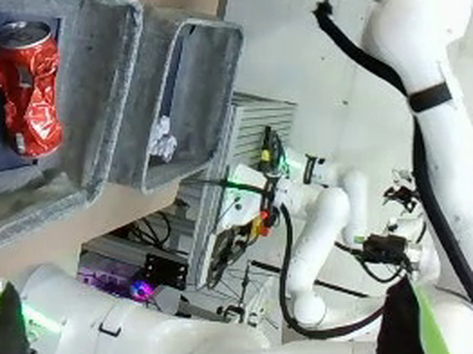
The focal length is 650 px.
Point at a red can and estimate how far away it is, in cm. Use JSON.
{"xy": [26, 56], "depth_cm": 55.4}
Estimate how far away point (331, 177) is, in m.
2.666
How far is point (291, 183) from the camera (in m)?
2.130
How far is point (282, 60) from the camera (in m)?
3.667
